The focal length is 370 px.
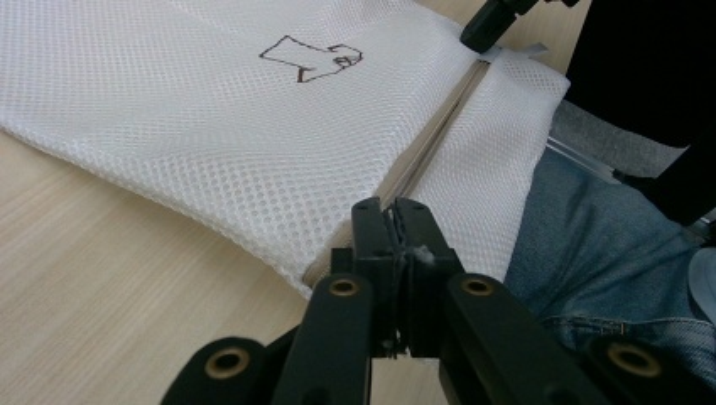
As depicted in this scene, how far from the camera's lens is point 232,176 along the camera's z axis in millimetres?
177

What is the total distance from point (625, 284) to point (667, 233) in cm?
7.4

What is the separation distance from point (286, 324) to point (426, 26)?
0.897 feet

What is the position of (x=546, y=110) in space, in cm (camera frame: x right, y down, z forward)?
(14.8, -7.3, 28.8)

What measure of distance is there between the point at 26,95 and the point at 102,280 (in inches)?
4.89

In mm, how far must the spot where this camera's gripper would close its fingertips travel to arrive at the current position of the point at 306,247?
59

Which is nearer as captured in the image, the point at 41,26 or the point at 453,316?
the point at 453,316

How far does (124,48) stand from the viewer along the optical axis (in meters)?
0.24

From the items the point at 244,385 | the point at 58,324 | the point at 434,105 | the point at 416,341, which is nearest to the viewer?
the point at 244,385

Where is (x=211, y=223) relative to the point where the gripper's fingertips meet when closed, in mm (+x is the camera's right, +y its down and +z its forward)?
(-76, 2, 53)

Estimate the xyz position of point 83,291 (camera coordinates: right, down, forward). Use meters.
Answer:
(-0.122, 0.039, 0.162)

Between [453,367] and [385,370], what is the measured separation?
0.11 meters

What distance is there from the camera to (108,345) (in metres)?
0.15

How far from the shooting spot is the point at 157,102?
0.22 meters

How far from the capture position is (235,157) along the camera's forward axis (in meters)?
0.19

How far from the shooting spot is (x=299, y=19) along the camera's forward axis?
11.56 inches

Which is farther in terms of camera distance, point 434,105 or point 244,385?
point 434,105

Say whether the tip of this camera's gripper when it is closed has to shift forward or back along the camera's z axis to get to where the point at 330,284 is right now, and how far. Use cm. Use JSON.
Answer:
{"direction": "back", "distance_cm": 4.0}

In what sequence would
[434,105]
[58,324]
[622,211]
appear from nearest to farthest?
[58,324] → [434,105] → [622,211]

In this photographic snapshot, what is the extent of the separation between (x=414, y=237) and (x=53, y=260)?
17.1 centimetres

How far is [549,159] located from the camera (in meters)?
0.36

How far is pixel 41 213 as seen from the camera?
17.5 centimetres

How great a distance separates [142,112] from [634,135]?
71.48 inches

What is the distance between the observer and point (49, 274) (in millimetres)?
162

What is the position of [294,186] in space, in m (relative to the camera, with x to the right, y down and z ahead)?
(-0.031, -0.008, 0.179)

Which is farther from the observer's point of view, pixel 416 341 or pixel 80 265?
pixel 80 265

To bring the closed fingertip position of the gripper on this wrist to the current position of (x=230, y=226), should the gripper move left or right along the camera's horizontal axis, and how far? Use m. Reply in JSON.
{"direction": "left", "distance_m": 0.067}
